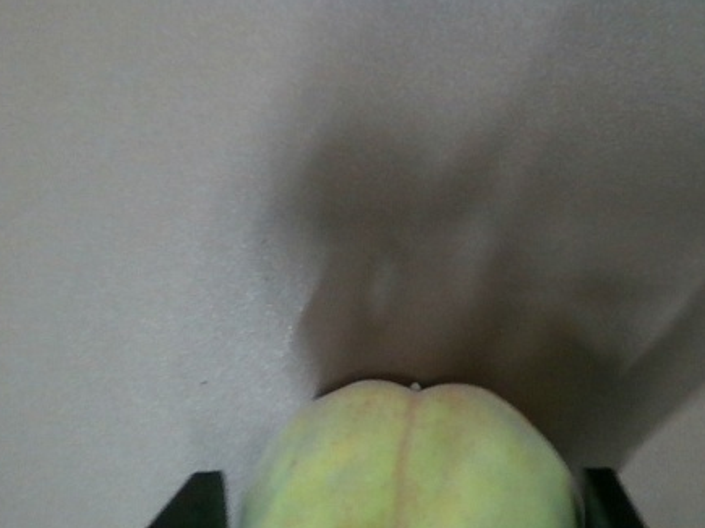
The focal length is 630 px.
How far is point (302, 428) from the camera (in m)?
0.142
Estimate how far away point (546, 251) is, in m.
0.144
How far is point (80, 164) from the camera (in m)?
0.151
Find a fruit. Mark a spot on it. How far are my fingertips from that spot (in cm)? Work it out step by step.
Where the fingertips would meet: at (405, 483), depth ≈ 16.4 cm
Fruit: at (412, 515), depth ≈ 12.0 cm
Ahead = object depth - fingertip depth = 12.0 - 16.4 = -4.4 cm
Right of the fingertips ≈ 0.4 cm
Down from the fingertips ≈ -1.0 cm
Straight-line distance = √(ahead² + right² + down²) = √((-4.4)² + 0.4² + (-1.0)²) = 4.5 cm
